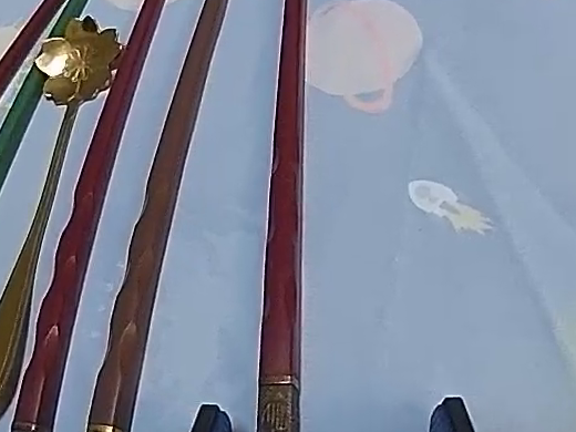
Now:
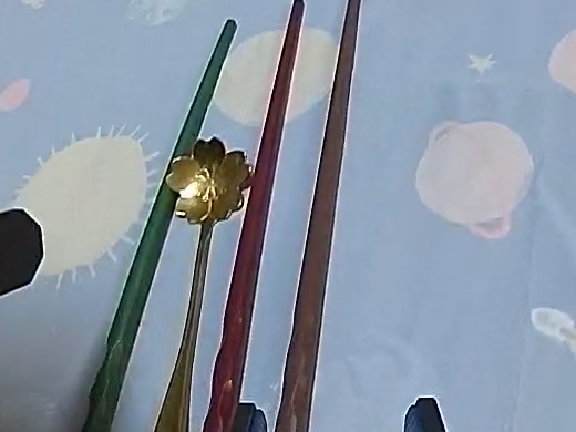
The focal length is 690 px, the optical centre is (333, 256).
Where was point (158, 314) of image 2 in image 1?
[13, 194]
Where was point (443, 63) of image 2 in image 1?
out of view
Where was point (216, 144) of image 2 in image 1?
[89, 23]
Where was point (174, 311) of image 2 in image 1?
[29, 192]
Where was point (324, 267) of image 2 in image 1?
[185, 140]
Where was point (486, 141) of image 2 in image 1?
[373, 16]
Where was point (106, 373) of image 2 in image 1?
out of view
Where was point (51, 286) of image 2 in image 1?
out of view
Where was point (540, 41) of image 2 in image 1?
out of view
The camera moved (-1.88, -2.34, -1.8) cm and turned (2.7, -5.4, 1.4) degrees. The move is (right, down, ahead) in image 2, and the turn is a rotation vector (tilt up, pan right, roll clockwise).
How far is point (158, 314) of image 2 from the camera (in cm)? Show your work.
Same point in image 1: (13, 194)
Lens distortion: too large to triangulate
Depth by eye ≈ 19.7 cm
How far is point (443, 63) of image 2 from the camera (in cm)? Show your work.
Same point in image 1: out of view, so can't triangulate
Depth by eye ≈ 22.0 cm
